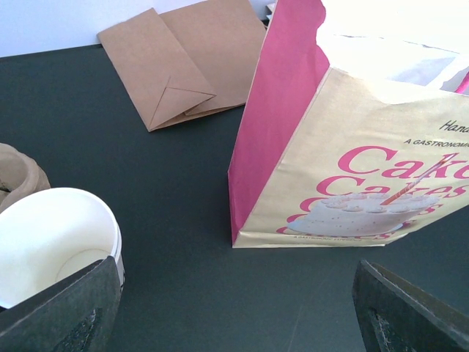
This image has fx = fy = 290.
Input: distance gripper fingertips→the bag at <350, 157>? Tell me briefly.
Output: Something like 11.5 cm.
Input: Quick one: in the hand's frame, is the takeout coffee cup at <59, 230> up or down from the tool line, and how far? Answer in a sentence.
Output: It's 7.9 cm down in the gripper's frame.
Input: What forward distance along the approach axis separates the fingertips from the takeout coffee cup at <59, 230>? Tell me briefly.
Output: Around 13.2 cm to go.
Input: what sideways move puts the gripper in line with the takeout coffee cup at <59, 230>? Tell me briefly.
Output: 15.8 cm left or so.
